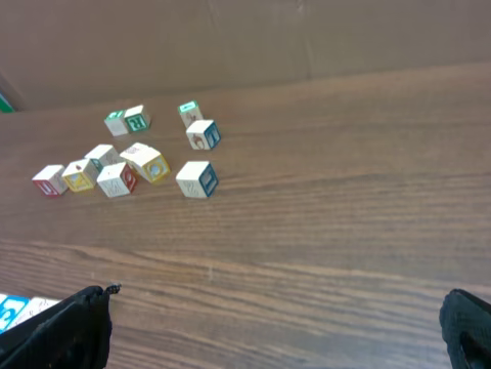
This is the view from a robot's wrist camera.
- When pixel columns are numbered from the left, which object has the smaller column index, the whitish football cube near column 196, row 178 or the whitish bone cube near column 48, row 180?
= the whitish bone cube
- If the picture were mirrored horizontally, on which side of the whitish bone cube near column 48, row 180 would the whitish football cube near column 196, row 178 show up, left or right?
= left
